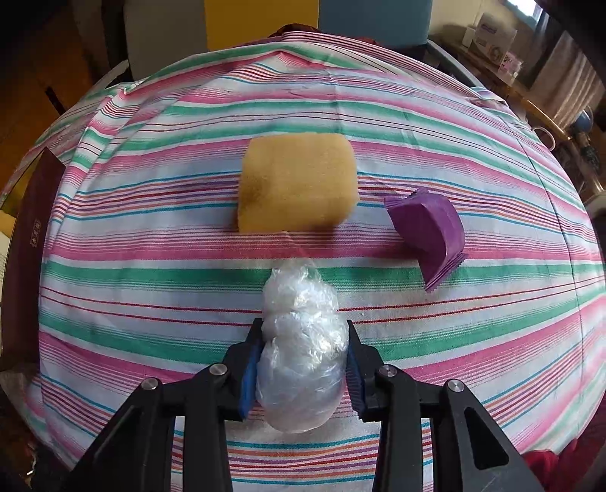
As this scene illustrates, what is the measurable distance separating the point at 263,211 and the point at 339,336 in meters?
0.07

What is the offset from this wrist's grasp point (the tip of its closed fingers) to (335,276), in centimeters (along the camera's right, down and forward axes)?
(1.9, -3.0, 0.5)

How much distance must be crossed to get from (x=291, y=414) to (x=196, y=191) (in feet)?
0.51

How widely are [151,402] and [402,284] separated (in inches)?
5.52

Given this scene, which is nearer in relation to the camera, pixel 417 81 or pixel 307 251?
pixel 307 251

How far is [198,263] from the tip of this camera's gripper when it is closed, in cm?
7.5

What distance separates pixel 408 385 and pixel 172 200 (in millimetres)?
182

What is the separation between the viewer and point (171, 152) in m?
0.17

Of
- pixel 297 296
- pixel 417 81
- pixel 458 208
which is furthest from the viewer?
pixel 417 81

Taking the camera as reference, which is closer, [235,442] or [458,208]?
[235,442]

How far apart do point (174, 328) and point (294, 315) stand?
0.08 metres

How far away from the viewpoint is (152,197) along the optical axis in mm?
151

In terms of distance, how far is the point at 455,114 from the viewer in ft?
0.69

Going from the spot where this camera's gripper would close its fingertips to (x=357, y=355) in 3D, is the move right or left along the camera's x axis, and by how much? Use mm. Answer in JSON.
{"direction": "right", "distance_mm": 22}

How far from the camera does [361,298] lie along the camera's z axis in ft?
0.42

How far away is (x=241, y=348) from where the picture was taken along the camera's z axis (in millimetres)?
89

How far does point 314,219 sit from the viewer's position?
132mm

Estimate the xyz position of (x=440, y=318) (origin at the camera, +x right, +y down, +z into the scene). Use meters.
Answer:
(0.087, 0.034, 0.125)

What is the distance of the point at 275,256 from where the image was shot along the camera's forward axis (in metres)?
0.14

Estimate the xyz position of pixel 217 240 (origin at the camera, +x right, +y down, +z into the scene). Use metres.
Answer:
(-0.053, -0.015, 0.140)

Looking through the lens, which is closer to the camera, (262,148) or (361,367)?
(361,367)

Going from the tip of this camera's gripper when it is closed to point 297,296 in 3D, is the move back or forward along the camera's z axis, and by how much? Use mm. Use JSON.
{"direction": "back", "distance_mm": 34}

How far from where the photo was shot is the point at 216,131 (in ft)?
0.58

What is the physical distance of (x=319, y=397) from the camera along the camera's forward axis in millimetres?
85

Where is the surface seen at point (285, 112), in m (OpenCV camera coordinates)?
(-0.015, -0.146, 0.188)

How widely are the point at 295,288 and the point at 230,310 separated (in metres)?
0.05

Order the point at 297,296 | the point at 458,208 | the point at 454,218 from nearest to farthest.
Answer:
the point at 297,296 → the point at 454,218 → the point at 458,208
